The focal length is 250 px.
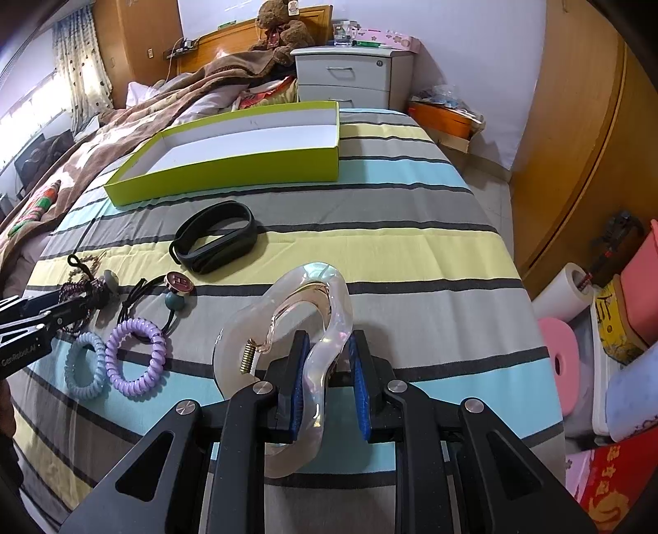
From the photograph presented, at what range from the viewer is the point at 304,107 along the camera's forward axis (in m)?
0.268

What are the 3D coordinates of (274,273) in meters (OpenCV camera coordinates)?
(-0.032, -0.002, 0.151)

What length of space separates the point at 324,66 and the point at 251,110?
0.710m

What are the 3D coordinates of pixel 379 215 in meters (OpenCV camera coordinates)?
(0.038, -0.044, 0.177)

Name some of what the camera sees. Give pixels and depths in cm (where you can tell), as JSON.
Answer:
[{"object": "blue coil tie", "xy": [84, 370]}, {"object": "white nightstand", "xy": [350, 76], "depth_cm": 70.2}, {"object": "black band", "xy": [214, 238]}, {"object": "purple coil tie", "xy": [138, 357]}]

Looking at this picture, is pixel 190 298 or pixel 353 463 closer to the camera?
pixel 353 463

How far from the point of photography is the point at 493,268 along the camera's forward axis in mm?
145

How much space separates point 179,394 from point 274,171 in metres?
0.178

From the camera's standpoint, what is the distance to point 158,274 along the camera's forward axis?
0.155 metres

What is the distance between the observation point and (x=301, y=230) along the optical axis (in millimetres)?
171

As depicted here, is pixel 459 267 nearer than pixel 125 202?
Yes

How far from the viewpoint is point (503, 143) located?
0.923m

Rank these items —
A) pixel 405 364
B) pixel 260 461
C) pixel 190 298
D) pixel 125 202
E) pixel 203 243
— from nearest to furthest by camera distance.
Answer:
pixel 260 461, pixel 405 364, pixel 190 298, pixel 203 243, pixel 125 202

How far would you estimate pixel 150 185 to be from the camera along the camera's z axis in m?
0.197

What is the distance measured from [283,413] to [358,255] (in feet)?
0.355

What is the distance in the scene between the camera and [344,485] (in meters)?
0.083

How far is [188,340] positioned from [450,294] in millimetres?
155

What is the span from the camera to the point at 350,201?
18.7cm
